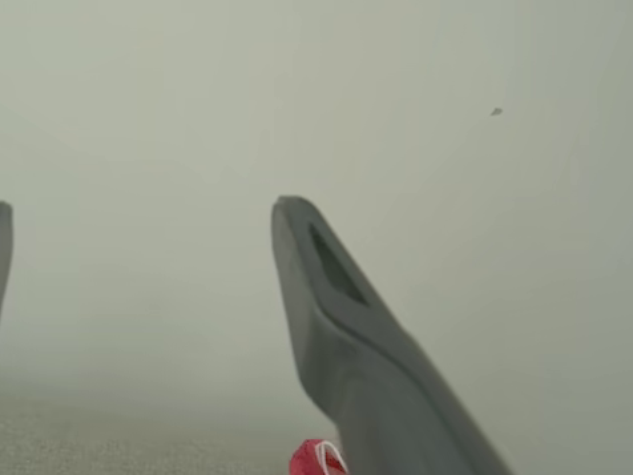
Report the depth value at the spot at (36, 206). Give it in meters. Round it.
The spot at (36, 206) sits about 0.44 m away.
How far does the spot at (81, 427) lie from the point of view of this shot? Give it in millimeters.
Close to 358 mm.
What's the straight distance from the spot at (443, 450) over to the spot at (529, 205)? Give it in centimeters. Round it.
Roughly 44 cm.
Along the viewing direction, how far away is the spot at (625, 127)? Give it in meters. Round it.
The depth is 0.48 m.
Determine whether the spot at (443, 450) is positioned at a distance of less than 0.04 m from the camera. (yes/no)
no
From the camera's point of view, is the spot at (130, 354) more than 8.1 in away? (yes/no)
yes
